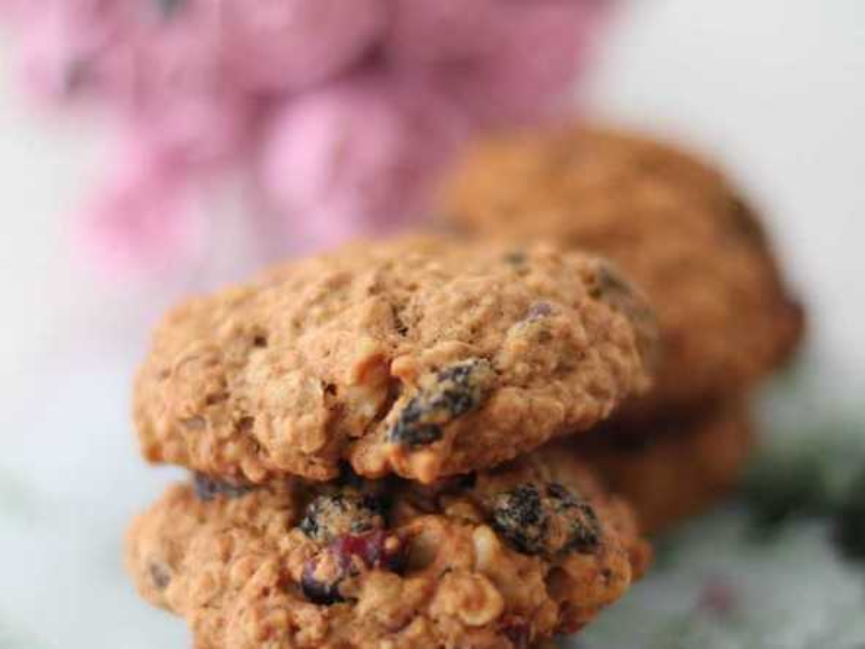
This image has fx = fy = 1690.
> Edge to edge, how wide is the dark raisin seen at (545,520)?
0.9 centimetres.
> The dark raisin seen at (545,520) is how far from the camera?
20.7 centimetres.
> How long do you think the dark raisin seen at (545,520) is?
1.4 centimetres.
